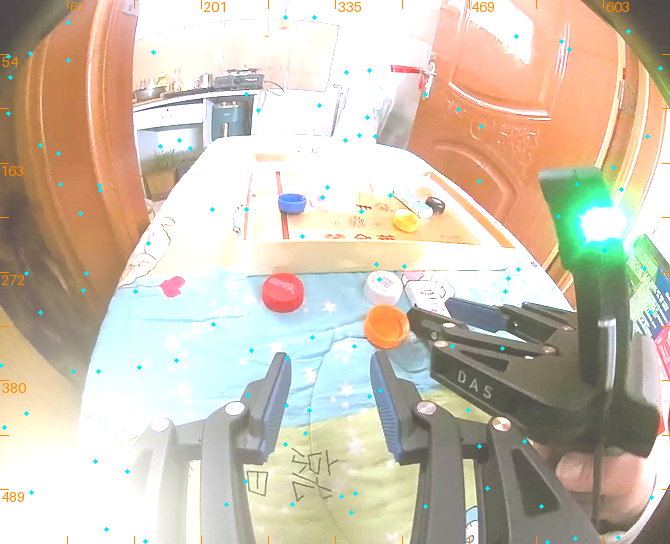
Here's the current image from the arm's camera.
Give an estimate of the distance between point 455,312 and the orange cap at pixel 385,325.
6.5 cm

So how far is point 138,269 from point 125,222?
5.7 cm

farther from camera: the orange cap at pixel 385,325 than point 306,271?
no

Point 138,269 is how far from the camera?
17.4 cm

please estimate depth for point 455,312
19.0 cm

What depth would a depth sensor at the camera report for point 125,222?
18.0 cm

